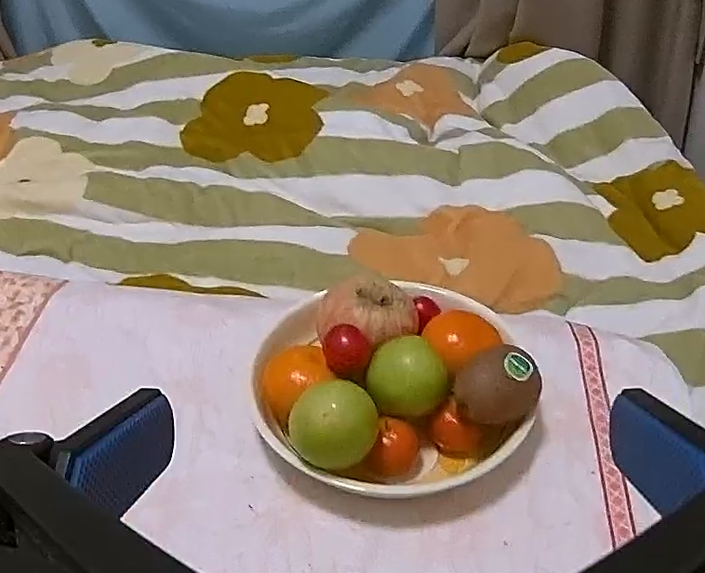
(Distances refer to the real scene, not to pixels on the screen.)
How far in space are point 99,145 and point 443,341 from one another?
33.90 inches

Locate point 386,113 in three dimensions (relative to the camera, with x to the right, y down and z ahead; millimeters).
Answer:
(55, -283, 1117)

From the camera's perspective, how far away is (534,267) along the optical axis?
0.88 metres

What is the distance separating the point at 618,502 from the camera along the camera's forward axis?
41.3 cm

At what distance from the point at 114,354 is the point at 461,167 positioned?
663 millimetres

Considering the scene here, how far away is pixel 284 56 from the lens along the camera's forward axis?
148.5 centimetres

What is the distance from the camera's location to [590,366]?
50.9 centimetres

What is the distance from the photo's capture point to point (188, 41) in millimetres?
1635

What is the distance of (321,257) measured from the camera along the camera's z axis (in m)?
0.90

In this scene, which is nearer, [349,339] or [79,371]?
[349,339]

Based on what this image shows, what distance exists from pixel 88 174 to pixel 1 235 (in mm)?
175

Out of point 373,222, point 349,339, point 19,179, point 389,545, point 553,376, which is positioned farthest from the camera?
point 19,179

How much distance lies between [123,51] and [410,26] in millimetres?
692

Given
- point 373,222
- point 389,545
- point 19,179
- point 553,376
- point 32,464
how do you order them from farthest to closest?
point 19,179 > point 373,222 > point 553,376 > point 389,545 > point 32,464

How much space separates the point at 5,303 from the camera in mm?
563

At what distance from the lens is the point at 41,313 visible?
0.56 metres

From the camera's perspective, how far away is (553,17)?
4.263ft

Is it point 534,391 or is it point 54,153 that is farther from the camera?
point 54,153

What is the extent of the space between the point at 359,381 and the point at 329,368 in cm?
2.2

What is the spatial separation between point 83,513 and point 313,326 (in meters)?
0.45

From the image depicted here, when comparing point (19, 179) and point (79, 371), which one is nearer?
point (79, 371)

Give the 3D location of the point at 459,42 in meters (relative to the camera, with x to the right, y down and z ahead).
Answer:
(0.230, -0.527, 1.424)

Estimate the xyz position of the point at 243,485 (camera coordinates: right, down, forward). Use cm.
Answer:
(-7.1, 12.8, 43.0)
